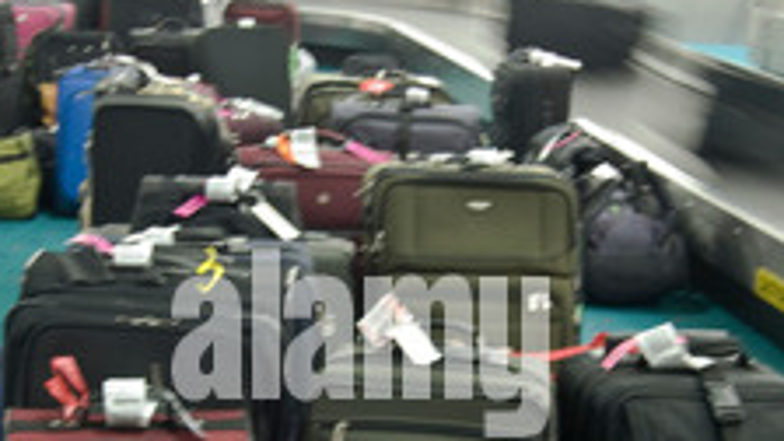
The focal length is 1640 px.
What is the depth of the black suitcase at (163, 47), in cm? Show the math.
Endpoints: (123, 48), (196, 48)
Physical size ≈ 31.9 cm
Size in the image = 196 − 123 = 73 px
Distance = focal length × physical size / size in the image = 1640 × 31.9 / 73 = 716.7 cm
